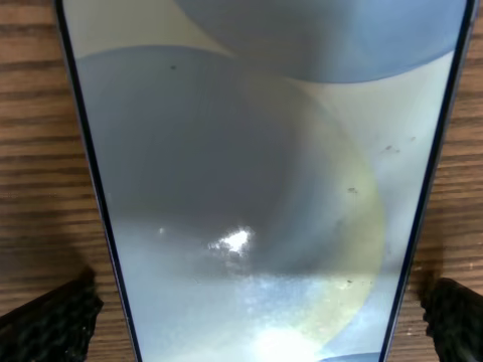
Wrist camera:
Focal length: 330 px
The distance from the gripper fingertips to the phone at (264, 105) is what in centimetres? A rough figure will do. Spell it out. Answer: six centimetres
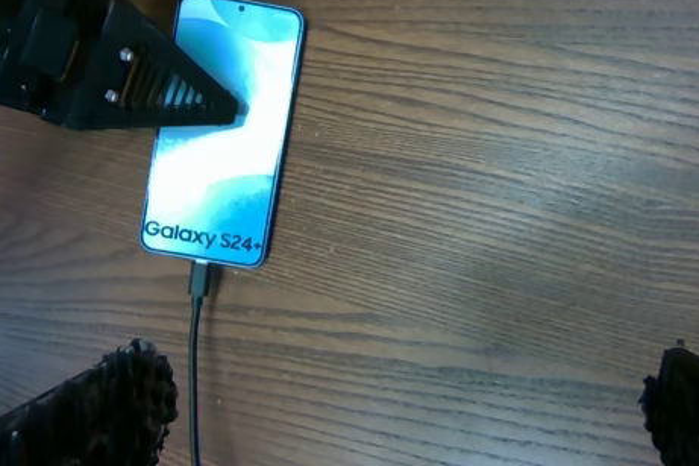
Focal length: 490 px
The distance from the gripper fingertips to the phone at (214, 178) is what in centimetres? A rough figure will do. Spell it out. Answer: twenty-four centimetres
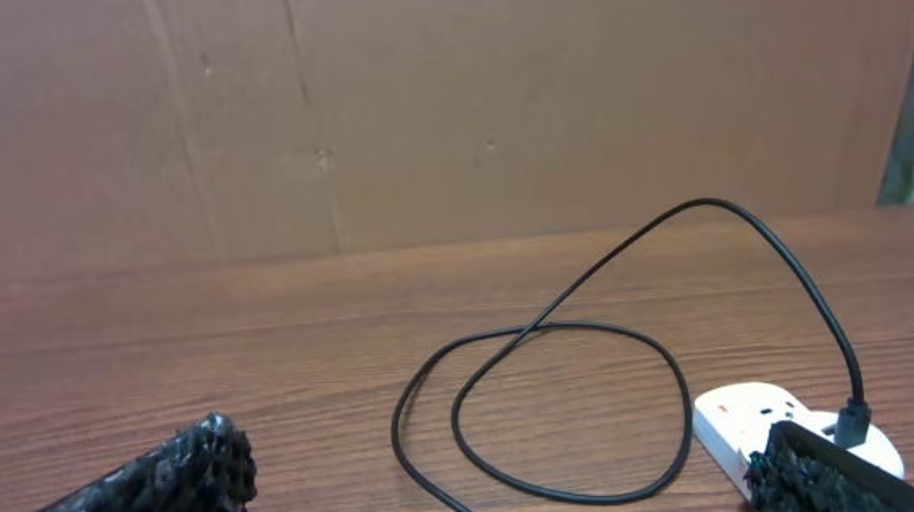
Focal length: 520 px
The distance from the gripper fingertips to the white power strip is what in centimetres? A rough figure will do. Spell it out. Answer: twenty-seven centimetres
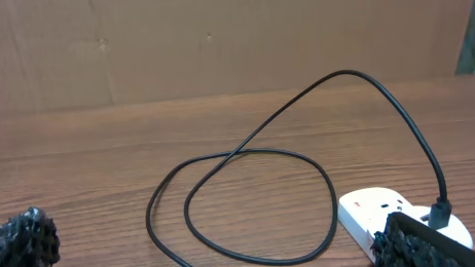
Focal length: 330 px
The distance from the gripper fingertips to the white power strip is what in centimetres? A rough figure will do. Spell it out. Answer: twenty-seven centimetres
